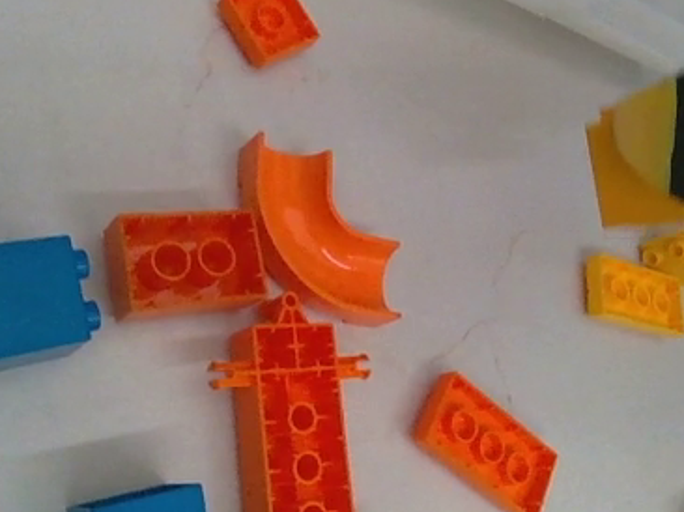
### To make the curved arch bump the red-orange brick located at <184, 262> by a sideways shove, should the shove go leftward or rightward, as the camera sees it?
leftward

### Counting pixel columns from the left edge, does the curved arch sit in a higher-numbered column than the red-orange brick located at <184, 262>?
yes

